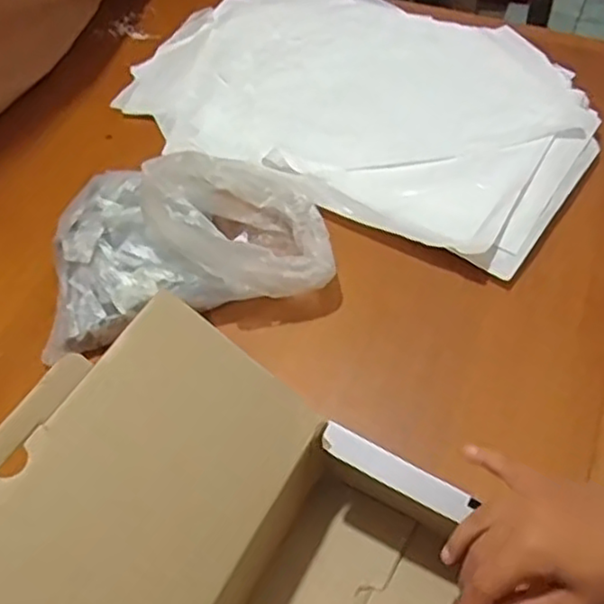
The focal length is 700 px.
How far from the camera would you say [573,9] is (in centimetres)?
219.4

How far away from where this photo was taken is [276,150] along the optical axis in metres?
0.728

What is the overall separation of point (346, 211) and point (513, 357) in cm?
21.9

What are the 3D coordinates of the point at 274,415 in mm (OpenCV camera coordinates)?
(-19, 78, 482)

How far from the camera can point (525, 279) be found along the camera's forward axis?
0.651 meters

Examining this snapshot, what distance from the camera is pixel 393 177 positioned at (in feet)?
2.341

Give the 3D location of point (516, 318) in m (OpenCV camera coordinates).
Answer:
(0.198, 0.015, 0.637)

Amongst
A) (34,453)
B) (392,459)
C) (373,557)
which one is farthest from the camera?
(373,557)

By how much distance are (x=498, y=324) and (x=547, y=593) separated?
0.279 m

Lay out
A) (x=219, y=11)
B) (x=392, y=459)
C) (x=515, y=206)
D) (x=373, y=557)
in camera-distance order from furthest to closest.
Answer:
(x=219, y=11) > (x=515, y=206) > (x=373, y=557) > (x=392, y=459)

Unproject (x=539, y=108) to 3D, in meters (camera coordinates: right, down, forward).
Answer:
(0.259, -0.211, 0.743)

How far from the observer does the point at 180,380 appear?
1.520 feet

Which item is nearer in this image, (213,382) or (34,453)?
(34,453)

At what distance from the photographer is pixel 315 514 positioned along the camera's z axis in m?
0.552

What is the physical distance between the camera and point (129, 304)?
63.3cm

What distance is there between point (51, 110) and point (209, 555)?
0.636m

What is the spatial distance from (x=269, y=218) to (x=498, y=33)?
0.395 m

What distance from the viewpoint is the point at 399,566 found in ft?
1.710

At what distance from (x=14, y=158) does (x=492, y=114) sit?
56.2cm

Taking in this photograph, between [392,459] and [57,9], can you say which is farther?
[57,9]

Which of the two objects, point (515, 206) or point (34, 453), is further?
point (515, 206)

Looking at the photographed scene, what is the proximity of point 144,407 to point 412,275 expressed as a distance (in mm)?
308

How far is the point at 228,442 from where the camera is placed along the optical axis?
476mm
